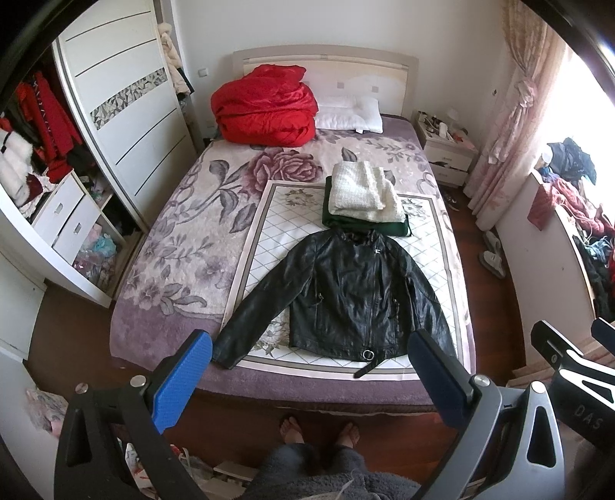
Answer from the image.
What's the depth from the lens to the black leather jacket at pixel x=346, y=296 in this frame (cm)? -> 75.5 centimeters
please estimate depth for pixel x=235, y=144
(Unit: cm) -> 131.9 centimeters
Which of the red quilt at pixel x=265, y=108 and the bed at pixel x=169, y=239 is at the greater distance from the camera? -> the red quilt
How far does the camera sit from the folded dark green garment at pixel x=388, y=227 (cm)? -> 87.1 centimeters
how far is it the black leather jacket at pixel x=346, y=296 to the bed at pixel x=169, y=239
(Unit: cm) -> 79.6 centimeters
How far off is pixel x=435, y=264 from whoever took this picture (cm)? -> 81.6 centimeters
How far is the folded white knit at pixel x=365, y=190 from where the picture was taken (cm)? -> 83.7 centimeters
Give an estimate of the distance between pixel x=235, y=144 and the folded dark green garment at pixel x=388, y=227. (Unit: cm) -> 109.3 centimeters
